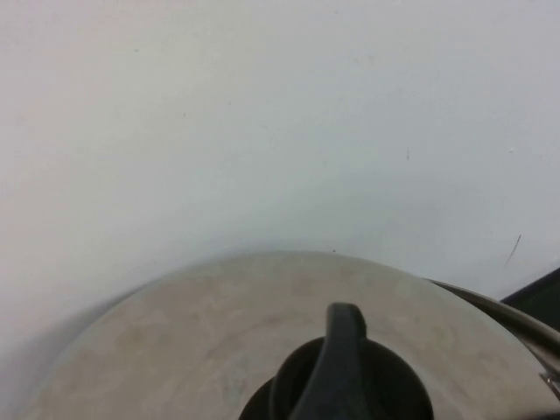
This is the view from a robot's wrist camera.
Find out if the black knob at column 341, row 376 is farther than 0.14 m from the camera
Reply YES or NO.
NO
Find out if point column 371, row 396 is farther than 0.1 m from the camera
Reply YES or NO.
NO
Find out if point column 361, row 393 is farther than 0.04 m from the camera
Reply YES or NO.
YES
